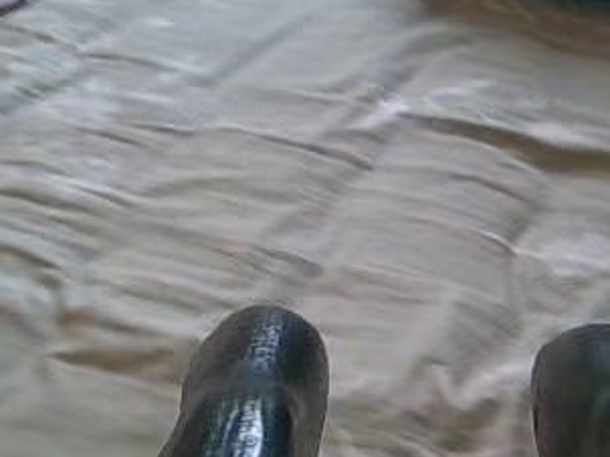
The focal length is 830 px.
greater camera distance (the spot at (x=196, y=57), the spot at (x=271, y=364)): the spot at (x=196, y=57)
greater camera distance (the spot at (x=392, y=356), the spot at (x=63, y=178)): the spot at (x=63, y=178)
greater camera distance (the spot at (x=388, y=29), the spot at (x=316, y=146)): the spot at (x=388, y=29)
measured depth of the spot at (x=239, y=409): 74 mm
distance from the spot at (x=392, y=356) to the spot at (x=239, y=409): 433 mm
3D distance between the spot at (x=271, y=364) and the spot at (x=63, y=178): 584 mm
